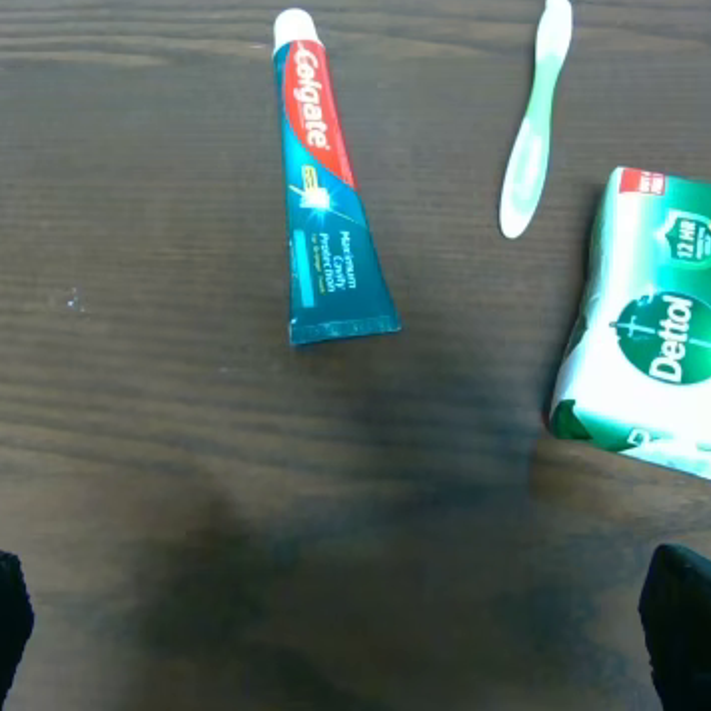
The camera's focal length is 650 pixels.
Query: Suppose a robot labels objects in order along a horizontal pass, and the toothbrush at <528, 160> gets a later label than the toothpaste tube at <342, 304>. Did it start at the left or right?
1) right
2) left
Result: 2
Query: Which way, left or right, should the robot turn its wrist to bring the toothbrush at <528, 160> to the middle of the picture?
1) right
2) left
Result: 1
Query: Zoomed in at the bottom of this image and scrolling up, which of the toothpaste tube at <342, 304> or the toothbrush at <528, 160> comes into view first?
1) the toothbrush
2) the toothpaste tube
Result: 2
